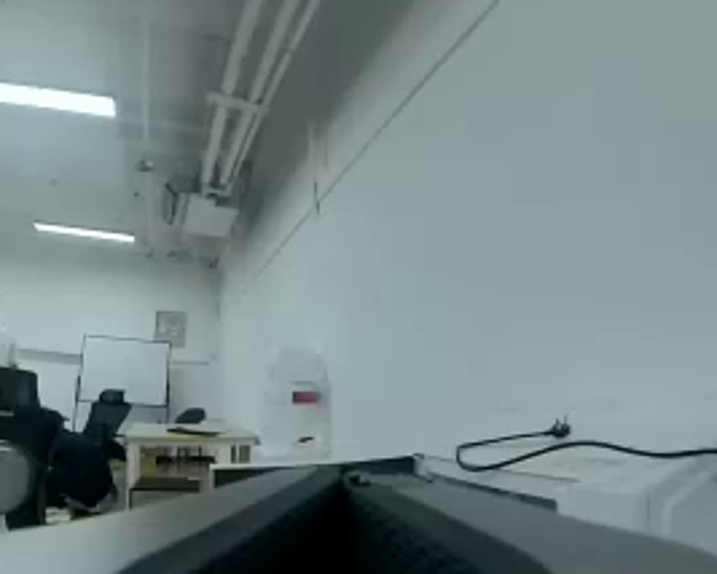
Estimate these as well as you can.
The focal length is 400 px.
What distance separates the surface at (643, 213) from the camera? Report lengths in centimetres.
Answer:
The surface at (643, 213) sits about 68.3 centimetres away.
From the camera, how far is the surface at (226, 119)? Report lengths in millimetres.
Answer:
It's about 2637 millimetres away.
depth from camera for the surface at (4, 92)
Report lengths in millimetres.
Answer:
It's roughly 2088 millimetres from the lens.
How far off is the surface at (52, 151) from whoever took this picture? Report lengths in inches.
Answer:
It's 149.4 inches away.
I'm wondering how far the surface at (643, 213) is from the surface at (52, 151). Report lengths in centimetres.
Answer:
They're about 529.1 centimetres apart.
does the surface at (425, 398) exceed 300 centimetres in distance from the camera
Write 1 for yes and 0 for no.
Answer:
0
